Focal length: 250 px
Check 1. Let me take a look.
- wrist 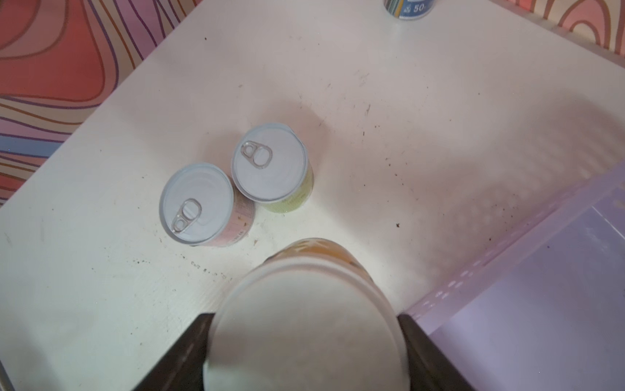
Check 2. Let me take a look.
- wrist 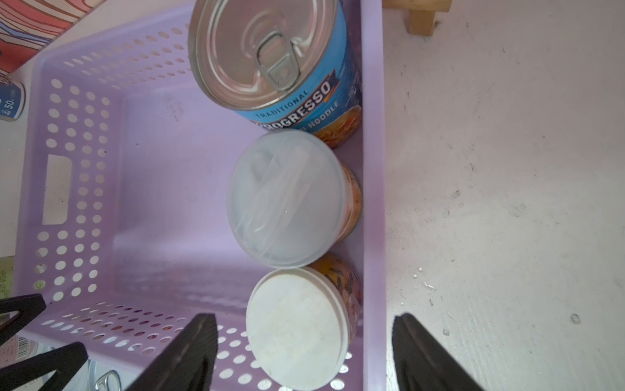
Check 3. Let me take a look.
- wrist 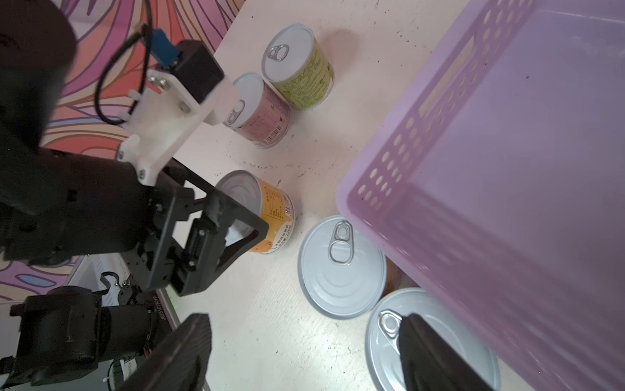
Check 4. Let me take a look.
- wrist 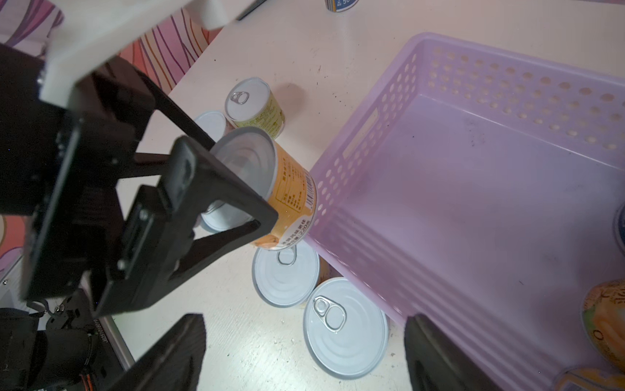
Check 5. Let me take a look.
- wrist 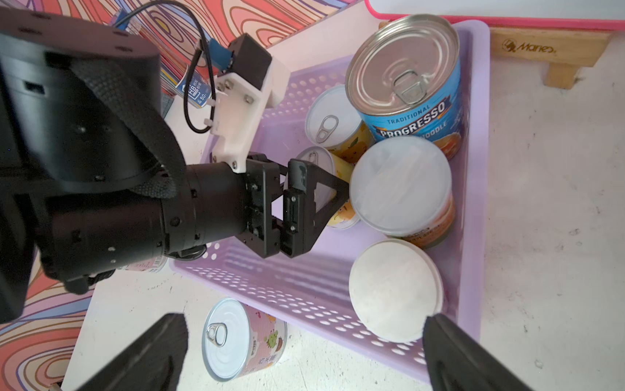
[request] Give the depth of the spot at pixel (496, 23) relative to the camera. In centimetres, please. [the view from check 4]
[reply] About 36.4 centimetres.
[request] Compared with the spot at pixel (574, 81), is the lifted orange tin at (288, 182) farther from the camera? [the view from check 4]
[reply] Nope.
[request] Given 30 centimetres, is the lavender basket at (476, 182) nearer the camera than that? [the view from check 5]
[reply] Yep.
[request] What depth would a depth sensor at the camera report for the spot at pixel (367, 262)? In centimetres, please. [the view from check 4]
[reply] About 29.1 centimetres.
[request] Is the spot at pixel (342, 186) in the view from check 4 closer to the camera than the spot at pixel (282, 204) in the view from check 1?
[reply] Nope.
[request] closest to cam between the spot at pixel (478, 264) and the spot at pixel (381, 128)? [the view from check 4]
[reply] The spot at pixel (478, 264).
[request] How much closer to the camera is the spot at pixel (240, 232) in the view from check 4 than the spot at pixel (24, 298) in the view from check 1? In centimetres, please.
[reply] 16.1 centimetres.
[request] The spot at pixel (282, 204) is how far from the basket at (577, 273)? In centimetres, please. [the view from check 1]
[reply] About 29.0 centimetres.
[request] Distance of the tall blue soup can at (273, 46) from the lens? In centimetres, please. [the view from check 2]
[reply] About 12.3 centimetres.
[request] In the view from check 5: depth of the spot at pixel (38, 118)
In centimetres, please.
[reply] About 9.7 centimetres.
